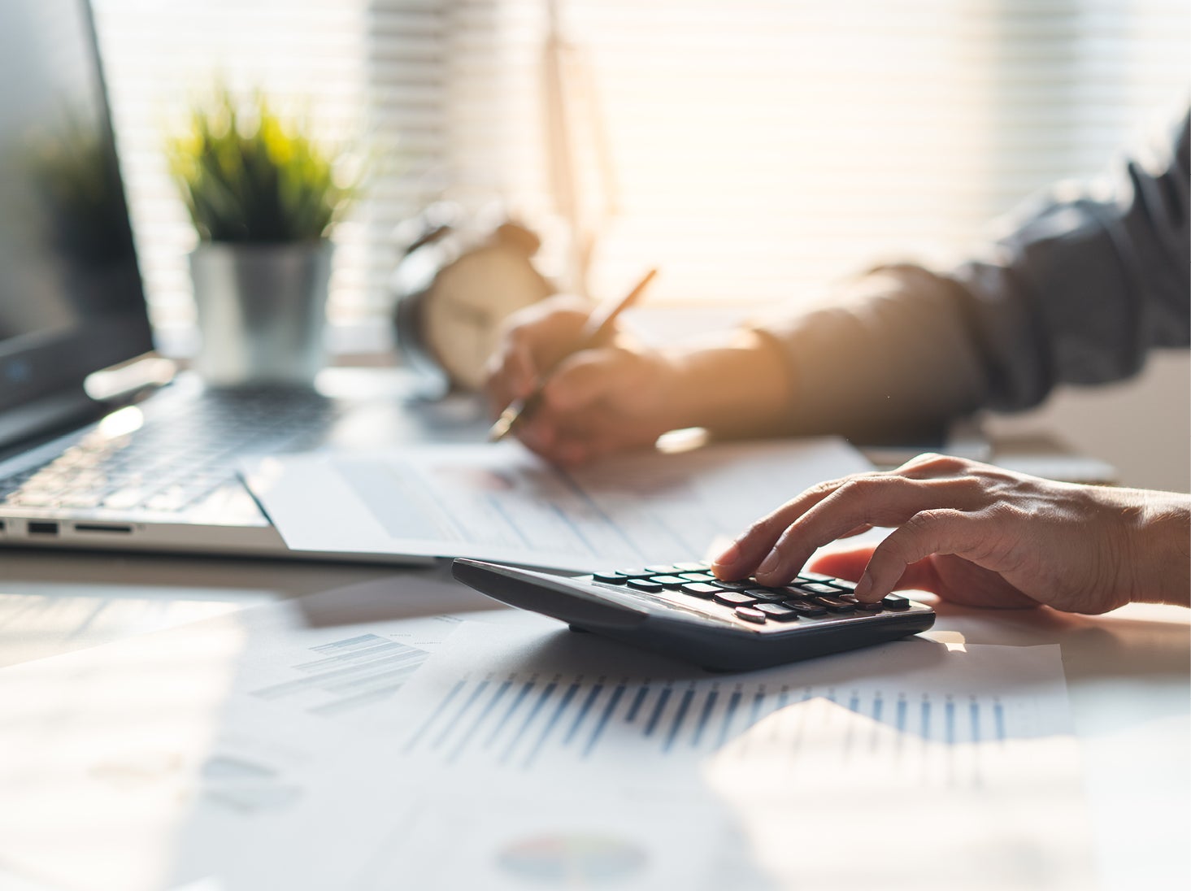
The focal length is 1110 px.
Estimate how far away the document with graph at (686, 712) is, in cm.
39.6
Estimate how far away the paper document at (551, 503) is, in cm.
66.4
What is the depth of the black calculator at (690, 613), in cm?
43.5
